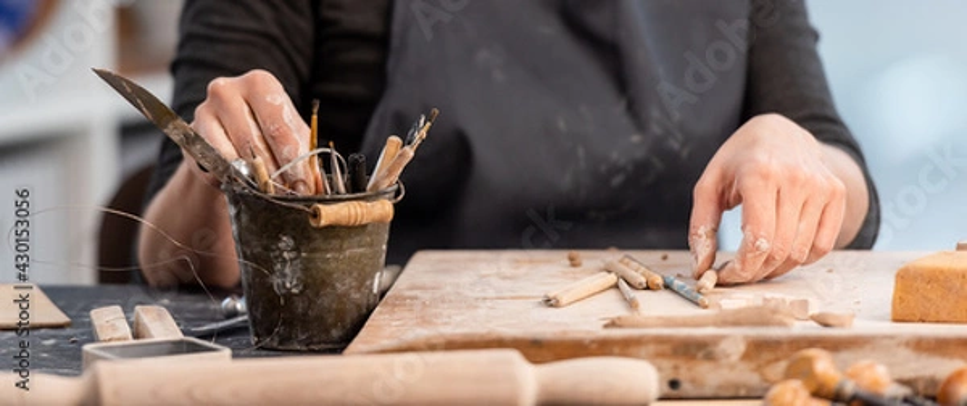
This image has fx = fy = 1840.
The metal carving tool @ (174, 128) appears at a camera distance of 1.47 m.
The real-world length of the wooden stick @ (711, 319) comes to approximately 0.15 m.
